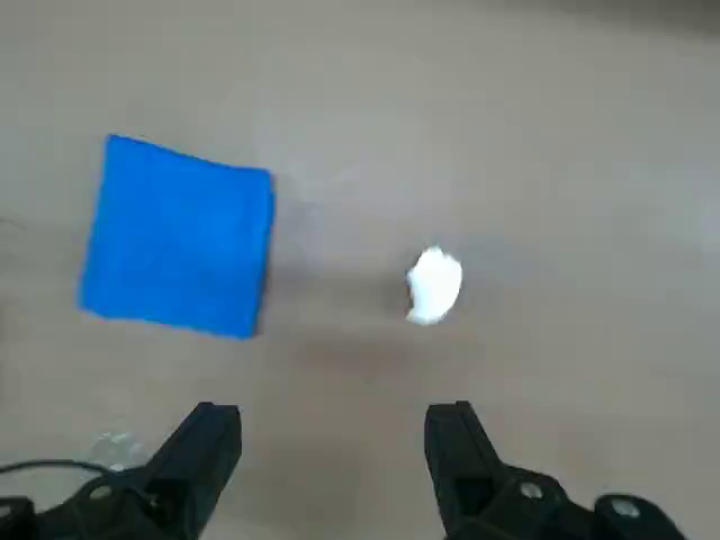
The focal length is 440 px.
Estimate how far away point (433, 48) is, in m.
0.462
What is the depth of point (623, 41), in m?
0.472
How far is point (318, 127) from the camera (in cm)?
46.6
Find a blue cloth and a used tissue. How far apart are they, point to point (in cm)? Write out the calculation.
Blue cloth: pixel (176, 235), depth ~ 45.6 cm
Used tissue: pixel (433, 287), depth ~ 47.2 cm
Gap in the image plane ~ 27.8 cm
Depth gap = 47.2 - 45.6 = 1.6 cm
Distance = sqrt(gap in the image plane**2 + depth gap**2) = sqrt(27.8**2 + 1.6**2) = 27.8 cm
